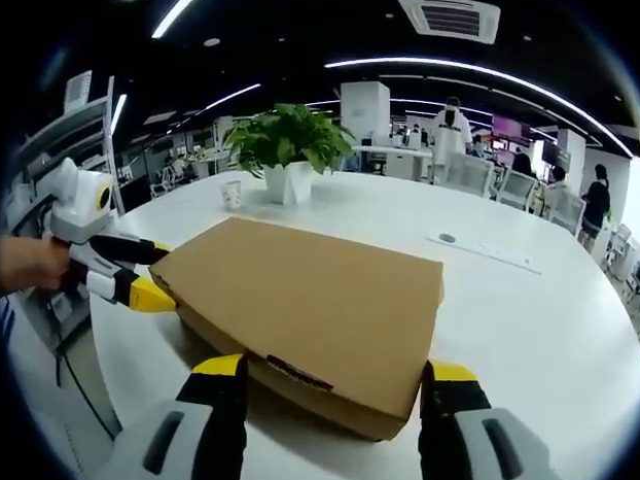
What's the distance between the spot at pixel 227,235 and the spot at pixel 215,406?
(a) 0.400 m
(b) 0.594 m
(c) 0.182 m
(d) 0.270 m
c
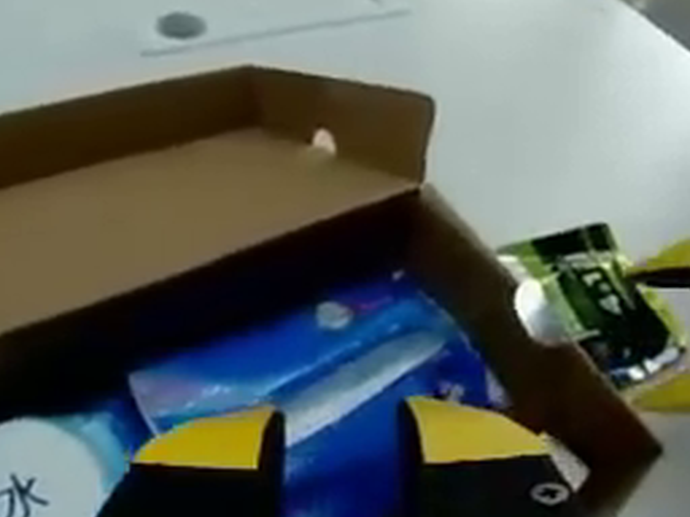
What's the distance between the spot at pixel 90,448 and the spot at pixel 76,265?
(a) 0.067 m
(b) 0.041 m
a
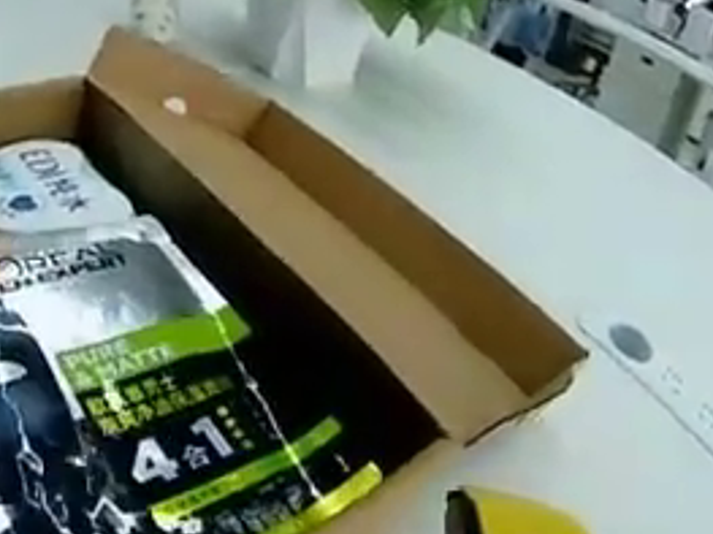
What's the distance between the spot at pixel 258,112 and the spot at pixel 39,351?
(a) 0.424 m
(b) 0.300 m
b
